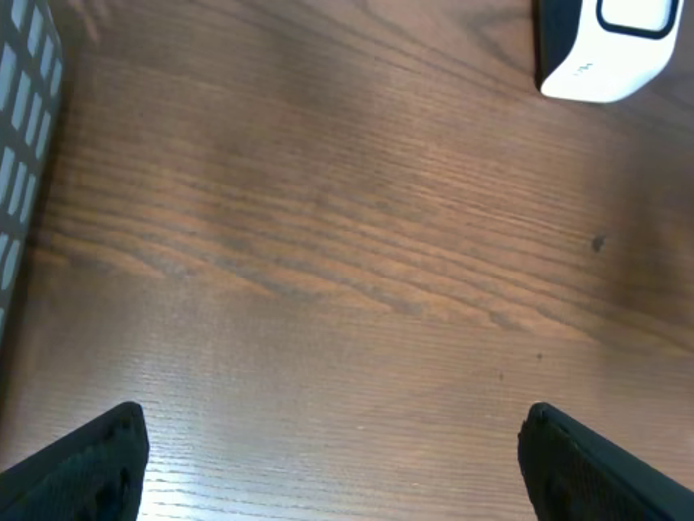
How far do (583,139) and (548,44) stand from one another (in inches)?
3.41

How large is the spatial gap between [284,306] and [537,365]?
0.206 meters

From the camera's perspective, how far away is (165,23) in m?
0.327

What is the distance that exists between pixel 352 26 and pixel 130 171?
0.660ft

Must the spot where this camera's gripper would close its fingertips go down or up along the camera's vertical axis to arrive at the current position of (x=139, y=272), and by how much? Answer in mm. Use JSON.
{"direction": "up", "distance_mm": 26}

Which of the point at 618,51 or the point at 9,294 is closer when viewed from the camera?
the point at 9,294

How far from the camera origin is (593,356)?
0.390 m

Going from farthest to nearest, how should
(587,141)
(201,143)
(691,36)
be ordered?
1. (691,36)
2. (587,141)
3. (201,143)

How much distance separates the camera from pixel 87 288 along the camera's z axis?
0.965 ft

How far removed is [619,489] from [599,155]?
16.27 inches

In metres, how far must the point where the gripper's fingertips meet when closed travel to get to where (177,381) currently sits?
0.238

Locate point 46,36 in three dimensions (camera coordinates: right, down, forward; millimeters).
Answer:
(-153, -114, 232)

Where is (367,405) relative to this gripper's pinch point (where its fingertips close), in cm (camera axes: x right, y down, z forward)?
(1.9, 7.0, 24.0)

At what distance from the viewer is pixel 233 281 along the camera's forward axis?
31.9 centimetres

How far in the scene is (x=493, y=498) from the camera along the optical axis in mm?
352

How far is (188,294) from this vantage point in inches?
12.23

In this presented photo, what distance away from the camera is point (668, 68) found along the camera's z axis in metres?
0.450

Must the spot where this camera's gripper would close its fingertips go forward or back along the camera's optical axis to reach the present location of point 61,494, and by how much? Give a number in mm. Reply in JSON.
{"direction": "back", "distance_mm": 27}

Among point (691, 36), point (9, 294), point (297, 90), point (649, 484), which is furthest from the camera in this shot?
point (691, 36)

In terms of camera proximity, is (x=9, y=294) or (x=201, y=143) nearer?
(x=9, y=294)

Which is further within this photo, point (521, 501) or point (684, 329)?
point (684, 329)

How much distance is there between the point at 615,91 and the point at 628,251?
136 mm

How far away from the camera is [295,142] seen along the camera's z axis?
13.51 inches

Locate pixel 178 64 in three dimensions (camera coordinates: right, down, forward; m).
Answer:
(-0.119, -0.138, 0.326)

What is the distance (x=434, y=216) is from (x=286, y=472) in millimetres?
214

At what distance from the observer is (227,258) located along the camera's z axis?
1.050 feet

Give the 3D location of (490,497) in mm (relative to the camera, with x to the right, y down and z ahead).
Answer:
(107, 177, 352)
